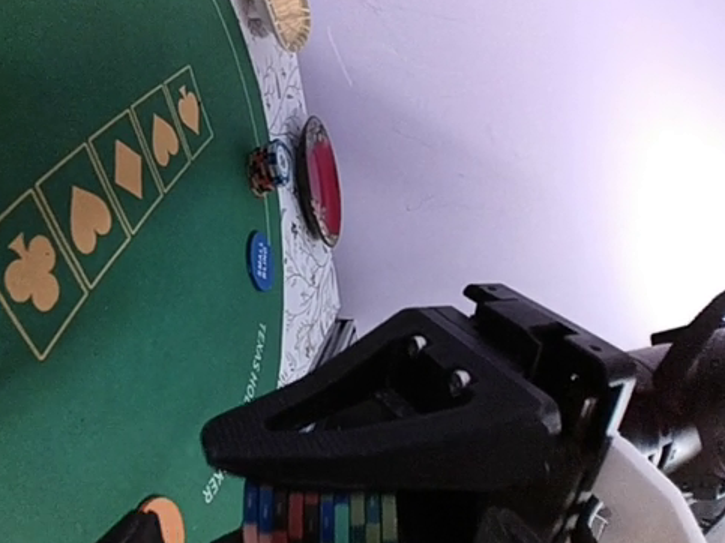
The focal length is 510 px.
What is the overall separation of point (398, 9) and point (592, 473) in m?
0.651

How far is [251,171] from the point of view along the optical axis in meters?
0.407

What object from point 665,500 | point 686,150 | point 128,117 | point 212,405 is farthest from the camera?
point 686,150

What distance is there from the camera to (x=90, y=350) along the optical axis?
20.1 centimetres

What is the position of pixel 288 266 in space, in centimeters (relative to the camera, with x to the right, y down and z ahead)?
(-7.3, -0.5, 50.1)

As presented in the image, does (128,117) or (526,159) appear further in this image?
(526,159)

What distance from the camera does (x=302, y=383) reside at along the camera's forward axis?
0.131 meters

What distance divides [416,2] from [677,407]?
62.3 centimetres

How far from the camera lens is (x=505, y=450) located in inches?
4.24

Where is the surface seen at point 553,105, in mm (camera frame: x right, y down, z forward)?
(260, -223, 639)

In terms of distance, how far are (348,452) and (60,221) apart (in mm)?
161

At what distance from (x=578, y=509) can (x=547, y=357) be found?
44mm

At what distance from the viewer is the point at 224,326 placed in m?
0.341

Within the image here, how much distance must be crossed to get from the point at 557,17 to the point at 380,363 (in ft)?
2.108

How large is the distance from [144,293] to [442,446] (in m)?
0.194

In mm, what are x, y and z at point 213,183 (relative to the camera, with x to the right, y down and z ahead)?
(-103, -62, 344)

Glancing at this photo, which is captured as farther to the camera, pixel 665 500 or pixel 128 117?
pixel 128 117

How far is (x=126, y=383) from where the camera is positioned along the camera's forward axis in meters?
0.224

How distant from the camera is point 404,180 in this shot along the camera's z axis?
695mm

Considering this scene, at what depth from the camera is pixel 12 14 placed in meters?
0.157

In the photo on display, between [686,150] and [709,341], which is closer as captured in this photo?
[709,341]

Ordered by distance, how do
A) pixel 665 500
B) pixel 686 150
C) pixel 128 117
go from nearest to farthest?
1. pixel 665 500
2. pixel 128 117
3. pixel 686 150

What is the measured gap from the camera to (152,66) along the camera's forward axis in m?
0.268
